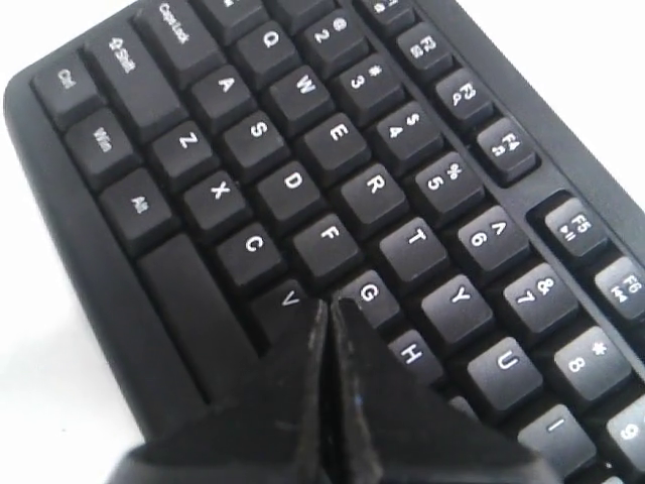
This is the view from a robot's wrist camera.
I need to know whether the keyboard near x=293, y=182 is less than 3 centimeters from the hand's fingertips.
No
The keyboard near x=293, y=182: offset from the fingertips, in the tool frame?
0.9 centimeters left, 3.5 centimeters up, 3.4 centimeters forward
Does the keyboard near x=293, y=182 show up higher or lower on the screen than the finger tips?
Higher
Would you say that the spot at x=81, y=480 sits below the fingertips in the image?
Yes
